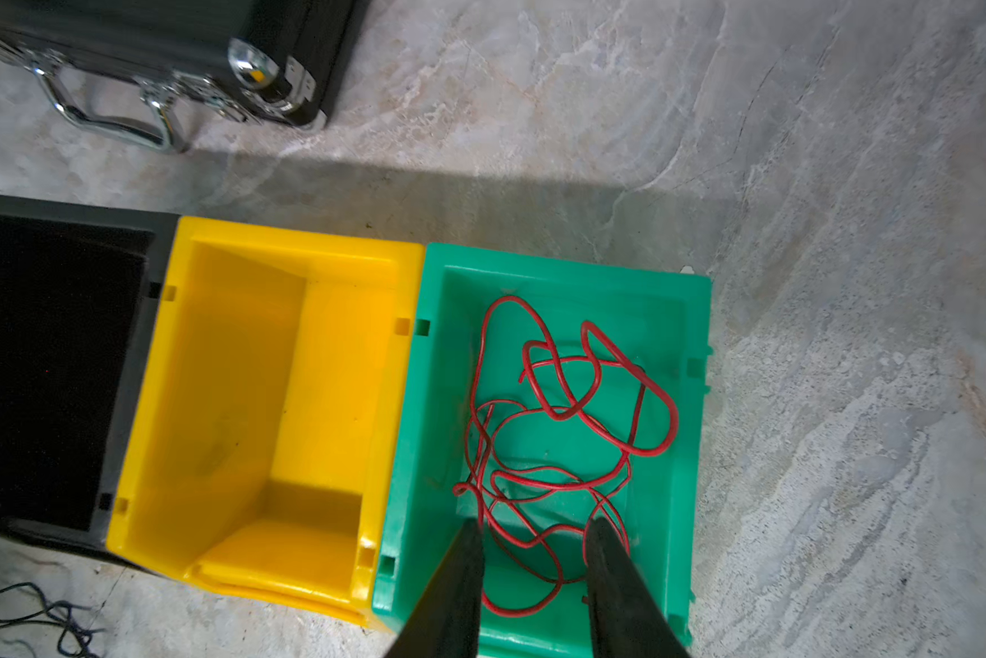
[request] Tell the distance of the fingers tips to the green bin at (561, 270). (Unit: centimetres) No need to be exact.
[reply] 9 centimetres
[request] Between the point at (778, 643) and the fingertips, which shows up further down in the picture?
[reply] the point at (778, 643)
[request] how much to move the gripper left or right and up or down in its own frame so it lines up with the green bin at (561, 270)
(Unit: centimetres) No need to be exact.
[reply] right 1 centimetre, up 4 centimetres
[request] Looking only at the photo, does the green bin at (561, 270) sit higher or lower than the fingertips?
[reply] higher
